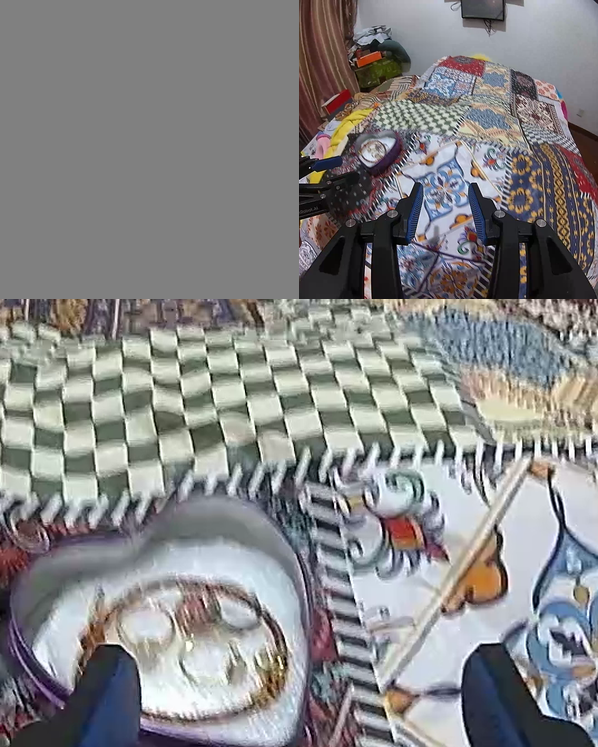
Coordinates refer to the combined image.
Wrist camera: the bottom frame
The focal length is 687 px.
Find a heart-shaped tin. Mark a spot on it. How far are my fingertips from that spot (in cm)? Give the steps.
Where the fingertips would meet: at (302, 665), depth ≈ 13.1 cm
Heart-shaped tin: at (168, 569), depth ≈ 23.5 cm
Ahead = object depth - fingertip depth = 23.5 - 13.1 = 10.4 cm
Right of the fingertips ≈ -4.7 cm
Down from the fingertips ≈ -0.6 cm
Straight-line distance = sqrt(ahead^2 + right^2 + down^2) = sqrt(10.4^2 + (-4.7)^2 + (-0.6)^2) = 11.4 cm
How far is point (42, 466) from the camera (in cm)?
28.4
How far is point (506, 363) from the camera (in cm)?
38.2
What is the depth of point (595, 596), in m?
0.265
